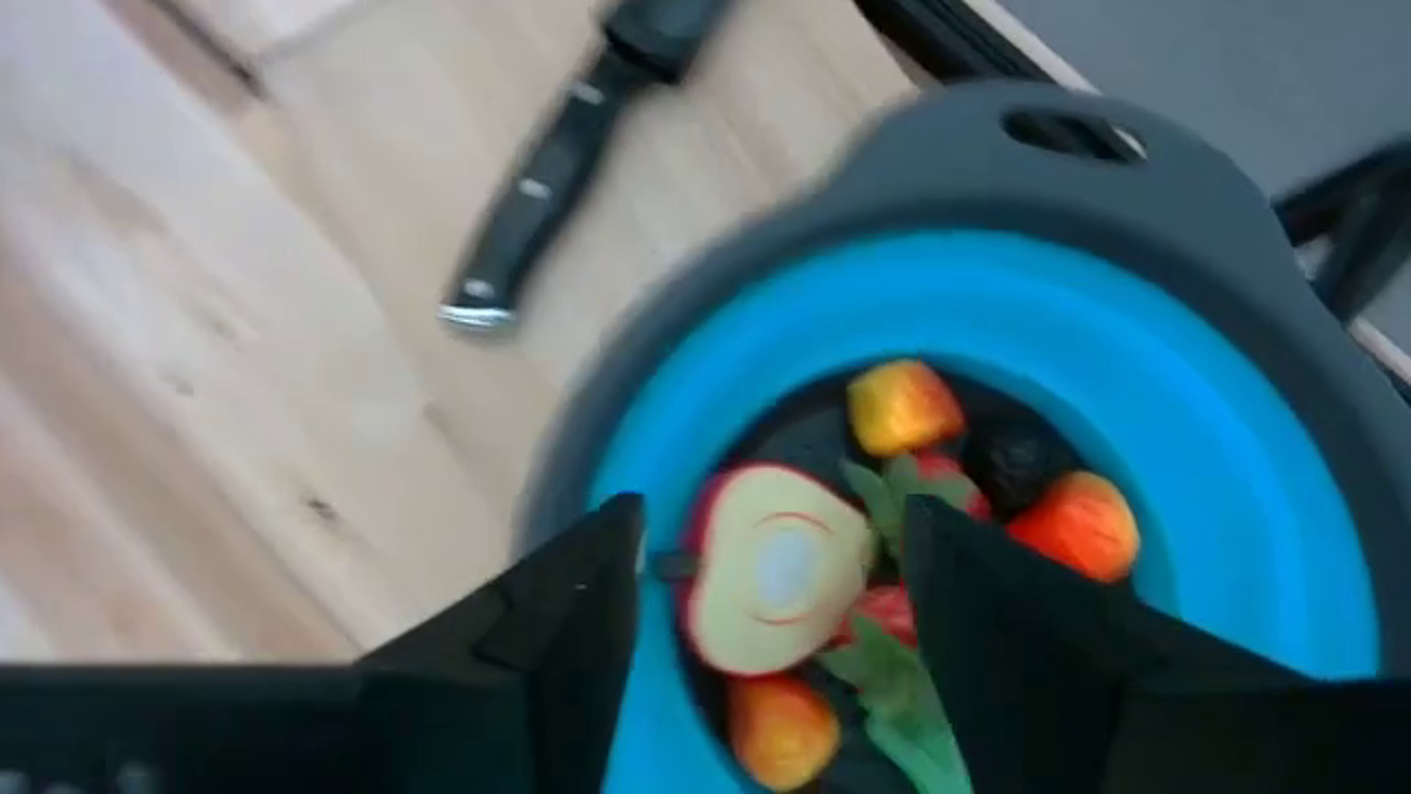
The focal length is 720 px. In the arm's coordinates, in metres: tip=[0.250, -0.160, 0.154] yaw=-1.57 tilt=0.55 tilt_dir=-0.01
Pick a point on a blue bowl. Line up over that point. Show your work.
Blue bowl: pixel (971, 331)
Spot straight below the gripper: (743, 527)
Offset right in the picture ~ 0.064 m
Offset up in the picture ~ 0.054 m
Picture right, in the arm's axes = (cos(yaw), sin(yaw)) = (cos(-1.57), sin(-1.57)) = (0.001, -1.000)
Picture up, in the arm's axes = (-sin(yaw), cos(yaw)) = (1.000, 0.001)
Move = offset right * picture right + offset up * picture up = 0.064 * (0.001, -1.000) + 0.054 * (1.000, 0.001) = (0.054, -0.064) m
Target = tip + move = (0.250, -0.160) + (0.054, -0.064) = (0.304, -0.224) m
Distance to move = sqrt(0.054**2 + (-0.064)**2) = 0.084 m
Lined up already (within 0.02 m)? 0.084 >= 0.02, so no
